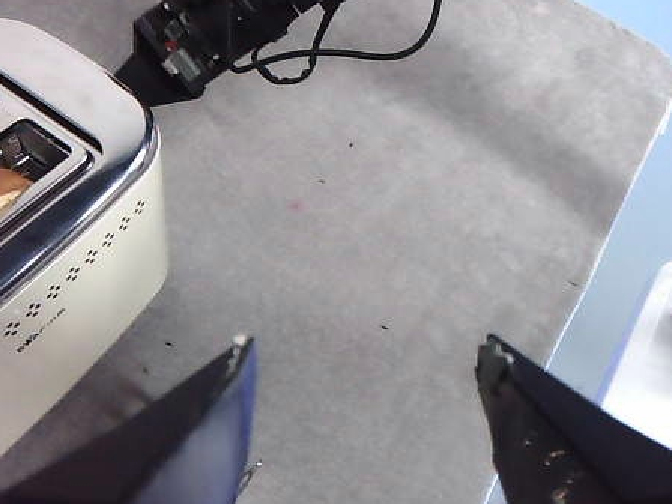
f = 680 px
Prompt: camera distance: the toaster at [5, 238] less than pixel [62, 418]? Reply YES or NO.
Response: YES

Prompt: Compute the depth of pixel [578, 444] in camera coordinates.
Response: Maybe 8.8 cm.

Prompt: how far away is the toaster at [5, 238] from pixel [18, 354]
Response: Roughly 7.3 cm in a straight line.

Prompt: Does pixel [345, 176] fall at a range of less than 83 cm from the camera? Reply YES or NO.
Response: YES

